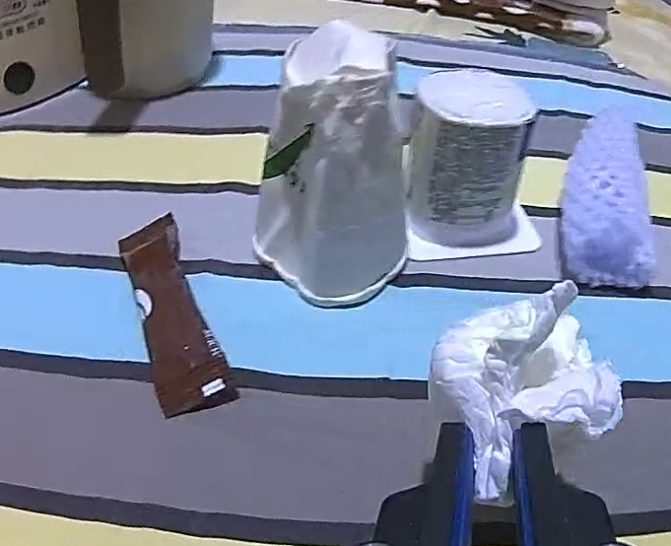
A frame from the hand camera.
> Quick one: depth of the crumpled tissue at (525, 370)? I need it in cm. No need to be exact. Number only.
14
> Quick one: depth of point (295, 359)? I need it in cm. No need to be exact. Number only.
20
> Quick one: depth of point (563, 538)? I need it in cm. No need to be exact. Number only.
8
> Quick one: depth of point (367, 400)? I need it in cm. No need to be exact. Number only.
19
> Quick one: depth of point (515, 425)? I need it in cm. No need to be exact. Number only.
12
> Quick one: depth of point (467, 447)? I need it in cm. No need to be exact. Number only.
11
